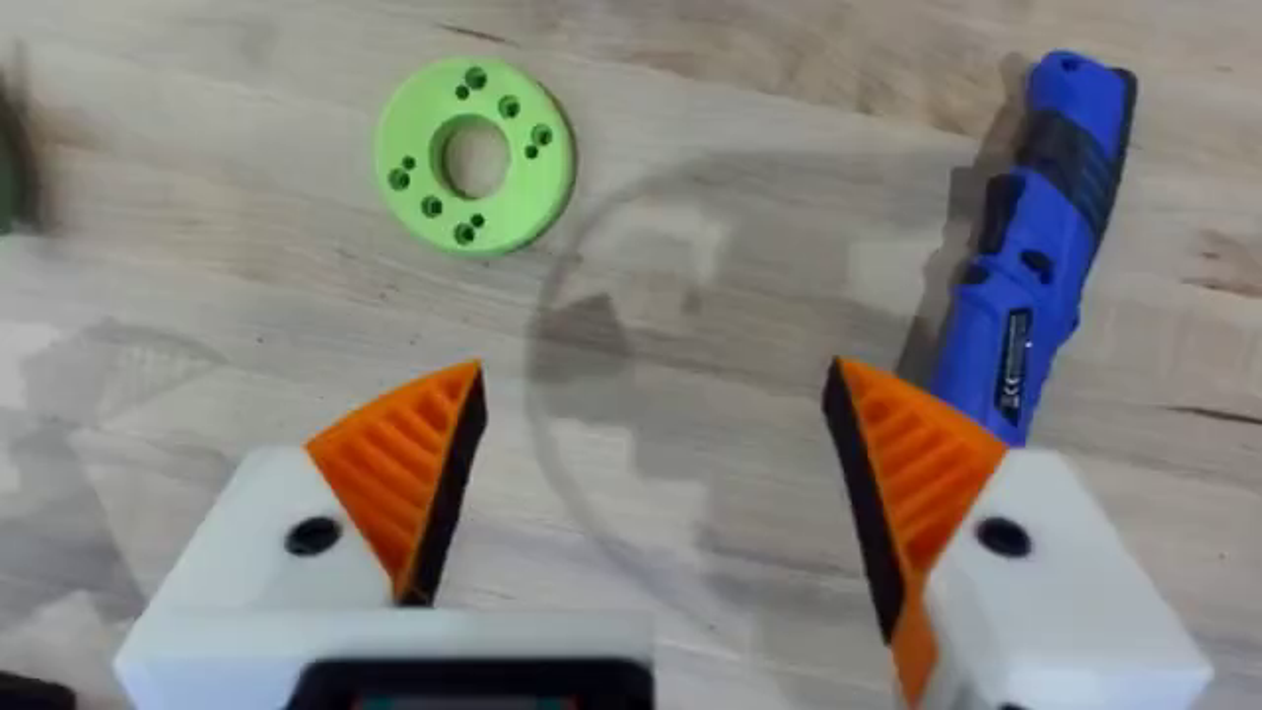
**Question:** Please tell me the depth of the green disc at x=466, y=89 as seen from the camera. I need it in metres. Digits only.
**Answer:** 0.325

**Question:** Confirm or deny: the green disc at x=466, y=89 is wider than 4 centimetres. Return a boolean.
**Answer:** true

